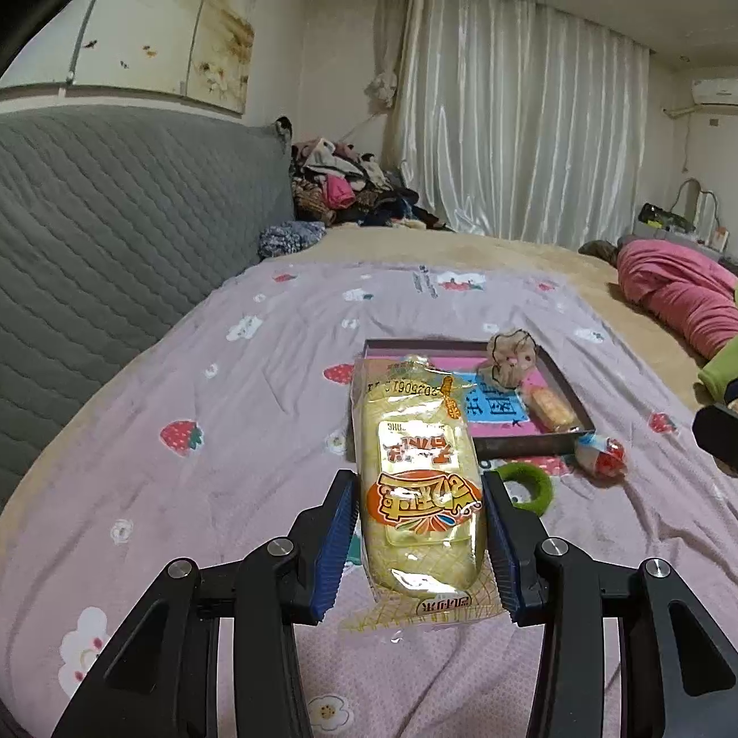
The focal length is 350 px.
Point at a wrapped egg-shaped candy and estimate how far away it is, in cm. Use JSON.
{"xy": [600, 455], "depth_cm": 36.6}
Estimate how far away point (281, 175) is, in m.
1.35
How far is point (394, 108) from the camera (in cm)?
204.0
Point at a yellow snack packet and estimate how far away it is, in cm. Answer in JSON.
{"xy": [410, 432], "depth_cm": 11.5}
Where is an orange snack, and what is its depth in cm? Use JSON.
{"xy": [549, 406], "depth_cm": 45.4}
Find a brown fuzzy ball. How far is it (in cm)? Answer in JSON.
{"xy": [511, 358], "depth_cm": 53.2}
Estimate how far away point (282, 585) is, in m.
0.07
